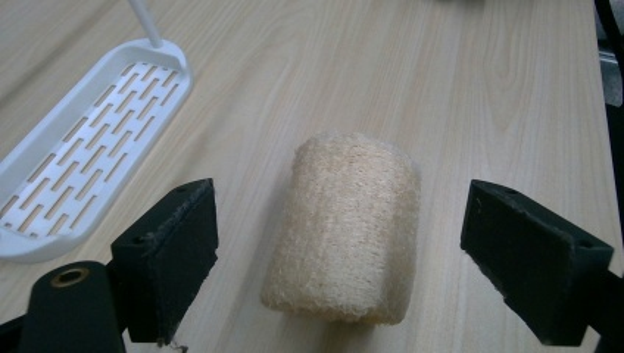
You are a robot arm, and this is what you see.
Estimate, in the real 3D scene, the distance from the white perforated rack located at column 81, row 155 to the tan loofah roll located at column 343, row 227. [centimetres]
Roughly 18.4 cm.
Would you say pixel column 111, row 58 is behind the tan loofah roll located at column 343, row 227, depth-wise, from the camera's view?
Yes
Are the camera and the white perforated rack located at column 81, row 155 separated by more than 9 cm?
Yes
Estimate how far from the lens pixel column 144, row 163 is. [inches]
The depth is 8.0 in.
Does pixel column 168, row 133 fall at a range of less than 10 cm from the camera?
No
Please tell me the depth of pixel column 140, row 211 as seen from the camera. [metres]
The depth is 0.189 m.
